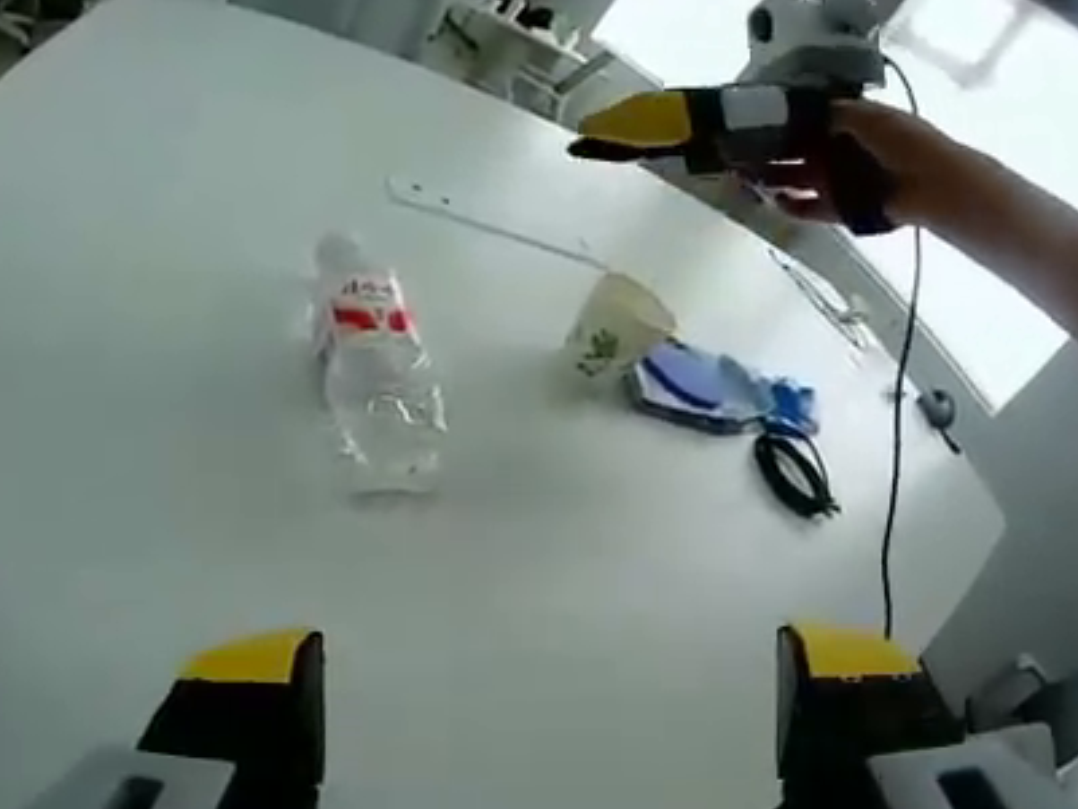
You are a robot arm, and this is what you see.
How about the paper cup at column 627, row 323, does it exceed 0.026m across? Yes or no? Yes.
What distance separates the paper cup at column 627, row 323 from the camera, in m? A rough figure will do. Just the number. 0.42
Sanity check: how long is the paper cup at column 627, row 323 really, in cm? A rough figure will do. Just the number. 9
